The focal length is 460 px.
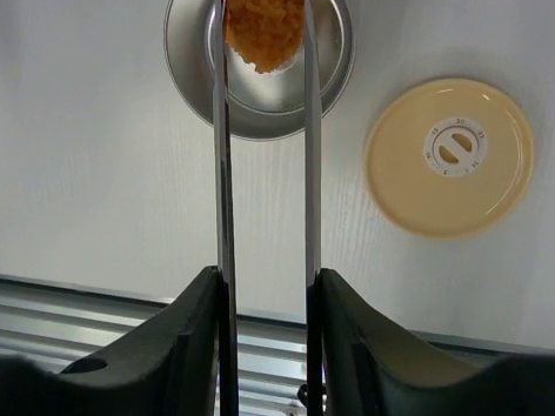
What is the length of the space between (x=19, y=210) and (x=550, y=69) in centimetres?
43.7

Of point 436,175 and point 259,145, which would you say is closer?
point 436,175

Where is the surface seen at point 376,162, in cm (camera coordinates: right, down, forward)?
(7.2, -3.2, 33.3)

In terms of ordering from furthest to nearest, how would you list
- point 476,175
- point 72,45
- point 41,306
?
point 41,306, point 72,45, point 476,175

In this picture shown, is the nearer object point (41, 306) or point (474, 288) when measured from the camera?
point (474, 288)

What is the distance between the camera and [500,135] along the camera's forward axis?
31.2 cm

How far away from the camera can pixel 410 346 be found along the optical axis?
3.28 inches

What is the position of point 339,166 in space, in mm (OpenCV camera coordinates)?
(46, -31, 348)

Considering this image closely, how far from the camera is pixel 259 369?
1.386 ft

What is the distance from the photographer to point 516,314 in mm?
362

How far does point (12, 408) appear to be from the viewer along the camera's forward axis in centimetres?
3.6

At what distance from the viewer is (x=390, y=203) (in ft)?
1.11

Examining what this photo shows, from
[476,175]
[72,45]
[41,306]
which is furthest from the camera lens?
[41,306]

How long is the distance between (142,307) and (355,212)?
0.21 m

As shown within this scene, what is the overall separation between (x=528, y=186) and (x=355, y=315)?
0.28m

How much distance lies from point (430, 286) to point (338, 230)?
8.7 centimetres

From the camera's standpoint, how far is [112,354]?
0.261ft

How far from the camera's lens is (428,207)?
336 mm

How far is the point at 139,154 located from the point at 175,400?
0.32 metres

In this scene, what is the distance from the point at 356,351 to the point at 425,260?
0.971 feet

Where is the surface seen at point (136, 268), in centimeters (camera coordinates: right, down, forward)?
(-12.5, 5.4, 40.9)

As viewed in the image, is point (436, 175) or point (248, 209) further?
point (248, 209)

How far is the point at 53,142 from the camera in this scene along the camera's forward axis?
0.38 m
